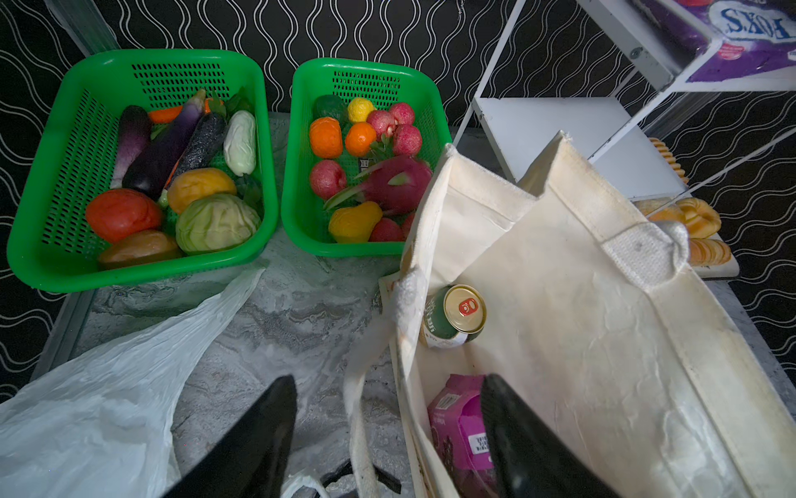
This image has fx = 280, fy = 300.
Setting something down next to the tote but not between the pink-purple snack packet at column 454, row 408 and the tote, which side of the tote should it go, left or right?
right
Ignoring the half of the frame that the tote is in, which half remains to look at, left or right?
left
